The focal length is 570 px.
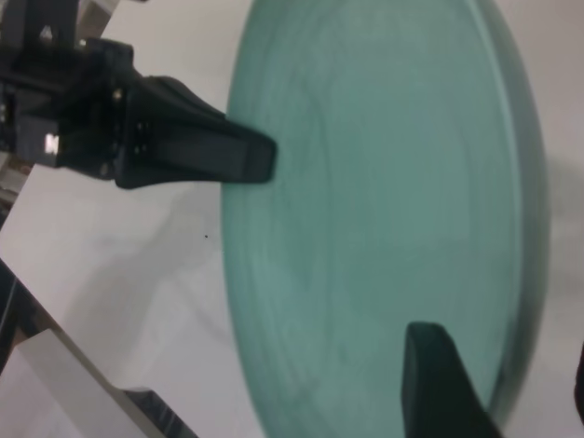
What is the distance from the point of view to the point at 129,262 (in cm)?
59.4

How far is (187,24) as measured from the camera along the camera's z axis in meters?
0.702

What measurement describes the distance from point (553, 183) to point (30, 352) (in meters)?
0.669

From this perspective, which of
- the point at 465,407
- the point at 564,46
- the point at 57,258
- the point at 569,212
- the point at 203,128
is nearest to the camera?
the point at 465,407

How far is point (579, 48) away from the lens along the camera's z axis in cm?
36.6

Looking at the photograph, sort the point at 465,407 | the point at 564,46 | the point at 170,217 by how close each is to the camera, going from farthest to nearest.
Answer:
1. the point at 170,217
2. the point at 564,46
3. the point at 465,407

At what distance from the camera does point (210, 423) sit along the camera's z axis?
1.449 ft

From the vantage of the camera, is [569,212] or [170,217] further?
[170,217]

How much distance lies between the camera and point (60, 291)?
662 mm

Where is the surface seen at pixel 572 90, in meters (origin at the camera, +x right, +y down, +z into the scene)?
(0.175, -0.080, 0.359)

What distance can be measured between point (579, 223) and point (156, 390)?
0.359 metres

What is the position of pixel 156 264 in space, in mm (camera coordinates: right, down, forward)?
(-136, 45, 564)

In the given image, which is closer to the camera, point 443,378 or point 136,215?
point 443,378

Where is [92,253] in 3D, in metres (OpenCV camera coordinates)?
(-0.228, 0.039, 0.647)

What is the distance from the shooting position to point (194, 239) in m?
0.540

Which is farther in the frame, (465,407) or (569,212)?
(569,212)

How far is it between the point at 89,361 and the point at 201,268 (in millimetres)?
165

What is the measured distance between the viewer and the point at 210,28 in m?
0.664

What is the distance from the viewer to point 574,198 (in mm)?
333

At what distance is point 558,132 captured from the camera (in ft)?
1.162

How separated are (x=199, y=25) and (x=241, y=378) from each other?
17.16 inches

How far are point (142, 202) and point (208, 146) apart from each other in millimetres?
359

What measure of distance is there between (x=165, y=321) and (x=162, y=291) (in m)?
0.033
